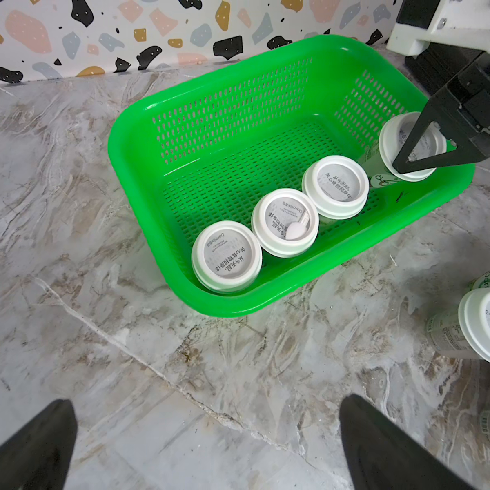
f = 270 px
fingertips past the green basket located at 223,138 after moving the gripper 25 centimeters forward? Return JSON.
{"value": false}
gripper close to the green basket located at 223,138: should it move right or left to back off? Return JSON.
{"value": "left"}
